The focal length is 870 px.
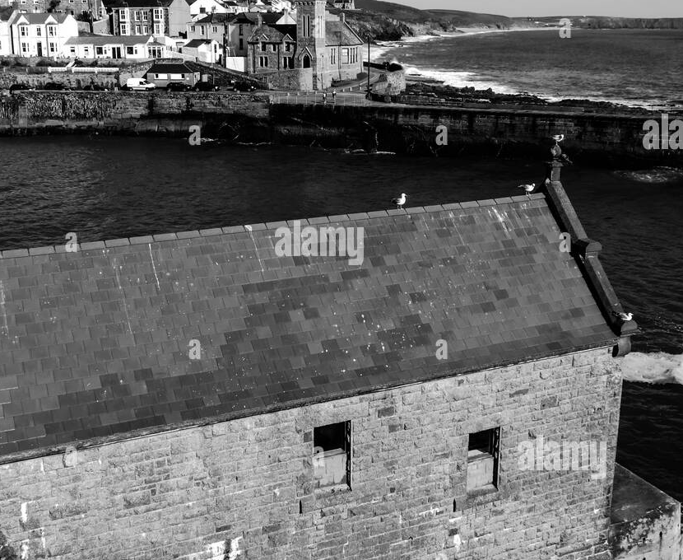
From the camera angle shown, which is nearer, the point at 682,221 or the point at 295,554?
the point at 295,554

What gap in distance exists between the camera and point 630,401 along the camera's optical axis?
3016 cm

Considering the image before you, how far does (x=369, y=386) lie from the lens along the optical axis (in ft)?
50.4

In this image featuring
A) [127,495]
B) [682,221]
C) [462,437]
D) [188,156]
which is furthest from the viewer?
[188,156]

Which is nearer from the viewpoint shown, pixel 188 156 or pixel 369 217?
pixel 369 217

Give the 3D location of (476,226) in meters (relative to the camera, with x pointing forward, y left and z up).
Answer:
(17.88, -2.75, 1.10)

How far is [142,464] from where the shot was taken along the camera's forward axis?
1399 cm

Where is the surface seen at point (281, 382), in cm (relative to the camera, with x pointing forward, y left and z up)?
(1496, 103, -177)

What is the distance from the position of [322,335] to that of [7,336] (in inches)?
212

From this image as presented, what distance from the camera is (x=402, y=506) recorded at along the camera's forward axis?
644 inches

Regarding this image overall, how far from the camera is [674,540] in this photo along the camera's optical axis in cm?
1943

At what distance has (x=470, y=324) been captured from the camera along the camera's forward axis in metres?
16.8

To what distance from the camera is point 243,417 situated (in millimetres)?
14434

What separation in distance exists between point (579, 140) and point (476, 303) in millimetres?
62549

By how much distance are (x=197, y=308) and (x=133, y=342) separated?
1295 mm

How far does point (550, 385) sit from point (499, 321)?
162 centimetres

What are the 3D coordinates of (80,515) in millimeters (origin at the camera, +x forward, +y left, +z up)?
(13795, 4183, -3762)

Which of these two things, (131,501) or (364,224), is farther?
(364,224)

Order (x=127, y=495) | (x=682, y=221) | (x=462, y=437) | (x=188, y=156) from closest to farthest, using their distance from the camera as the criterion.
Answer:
(x=127, y=495), (x=462, y=437), (x=682, y=221), (x=188, y=156)

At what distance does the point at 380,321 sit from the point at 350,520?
12.2 feet

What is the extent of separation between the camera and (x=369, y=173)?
71.2 meters

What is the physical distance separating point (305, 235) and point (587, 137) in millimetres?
63815

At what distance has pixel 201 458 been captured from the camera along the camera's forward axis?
14.4 meters
